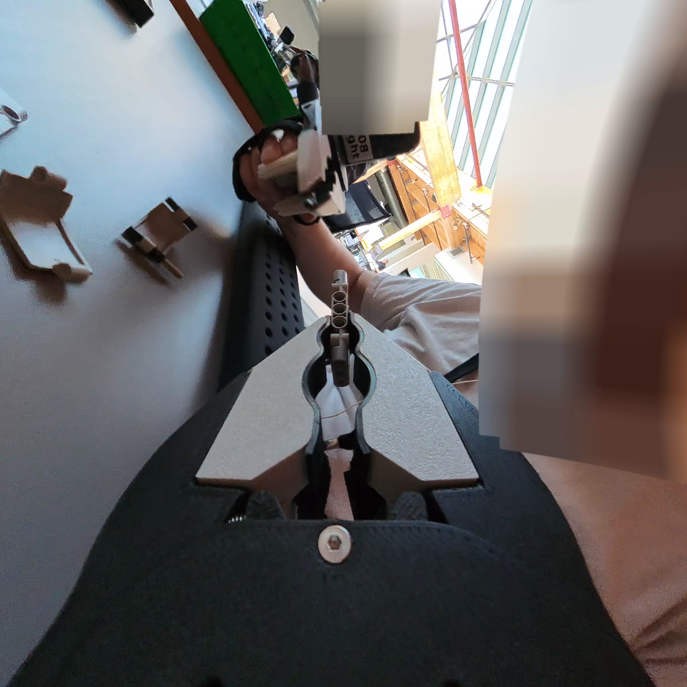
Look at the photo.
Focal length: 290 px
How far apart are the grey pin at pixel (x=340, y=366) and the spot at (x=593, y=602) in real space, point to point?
Approx. 92 millimetres.
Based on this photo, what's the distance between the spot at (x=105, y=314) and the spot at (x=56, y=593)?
Approx. 108 millimetres.
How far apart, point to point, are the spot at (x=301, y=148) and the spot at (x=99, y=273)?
Approx. 159 millimetres.
